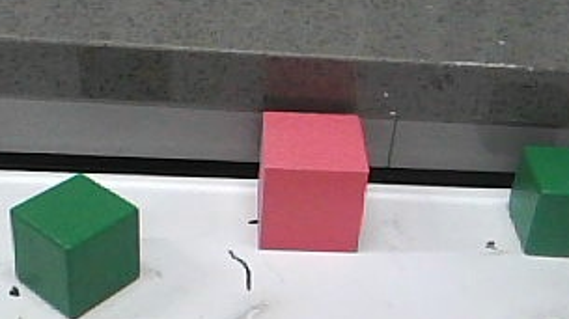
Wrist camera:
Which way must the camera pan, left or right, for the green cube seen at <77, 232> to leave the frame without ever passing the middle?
Right.
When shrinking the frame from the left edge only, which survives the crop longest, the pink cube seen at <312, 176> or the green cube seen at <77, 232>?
The pink cube.
